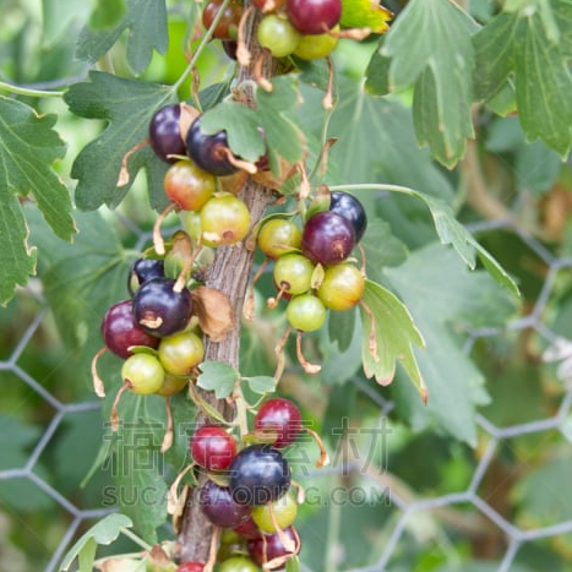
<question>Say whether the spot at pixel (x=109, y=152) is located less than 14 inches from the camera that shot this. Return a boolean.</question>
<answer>true</answer>
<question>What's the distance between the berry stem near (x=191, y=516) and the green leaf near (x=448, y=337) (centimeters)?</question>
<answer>9.8 centimeters</answer>
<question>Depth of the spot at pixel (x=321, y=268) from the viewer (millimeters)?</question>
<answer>228 millimeters</answer>
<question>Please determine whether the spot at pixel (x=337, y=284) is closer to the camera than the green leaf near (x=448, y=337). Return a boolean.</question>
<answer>true</answer>
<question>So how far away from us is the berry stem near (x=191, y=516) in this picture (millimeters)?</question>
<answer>247 millimeters</answer>
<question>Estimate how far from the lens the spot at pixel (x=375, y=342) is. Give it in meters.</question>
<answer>0.236 meters</answer>
